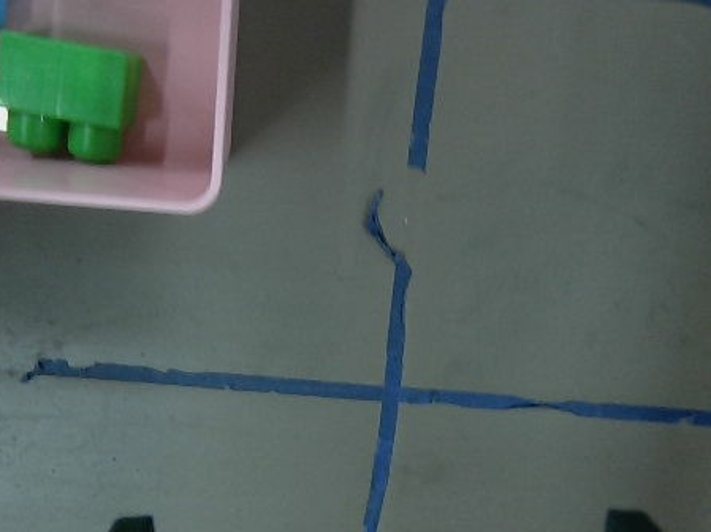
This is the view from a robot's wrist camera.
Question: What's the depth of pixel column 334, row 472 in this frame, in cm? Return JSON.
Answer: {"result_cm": 44.7}

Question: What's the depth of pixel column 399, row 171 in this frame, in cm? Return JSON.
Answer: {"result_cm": 40.9}

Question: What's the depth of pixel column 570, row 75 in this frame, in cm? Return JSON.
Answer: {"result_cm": 40.2}

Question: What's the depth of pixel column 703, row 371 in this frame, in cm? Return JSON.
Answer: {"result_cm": 44.3}

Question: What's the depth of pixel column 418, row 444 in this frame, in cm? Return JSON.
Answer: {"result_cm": 44.5}

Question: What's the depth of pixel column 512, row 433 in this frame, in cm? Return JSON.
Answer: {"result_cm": 44.6}

